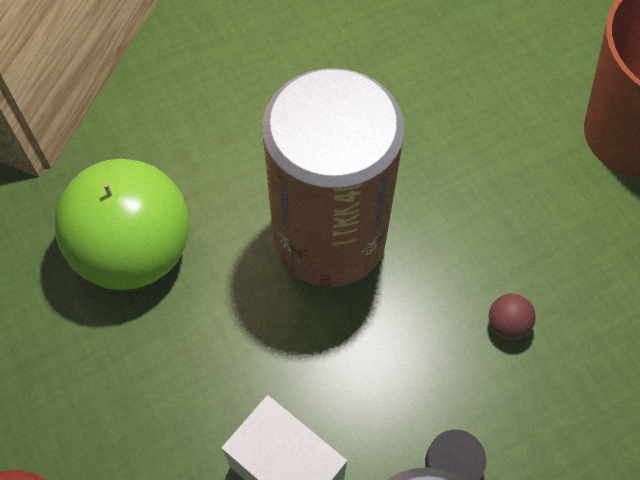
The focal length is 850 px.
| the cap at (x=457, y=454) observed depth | 431 millimetres. |
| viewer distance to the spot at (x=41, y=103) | 484 millimetres. |
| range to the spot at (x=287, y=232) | 440 millimetres. |
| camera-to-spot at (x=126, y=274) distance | 444 millimetres. |
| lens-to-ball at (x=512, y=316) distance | 453 millimetres. |
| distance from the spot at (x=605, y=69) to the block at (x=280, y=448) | 267 millimetres. |
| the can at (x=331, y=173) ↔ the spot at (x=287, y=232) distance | 71 millimetres. |
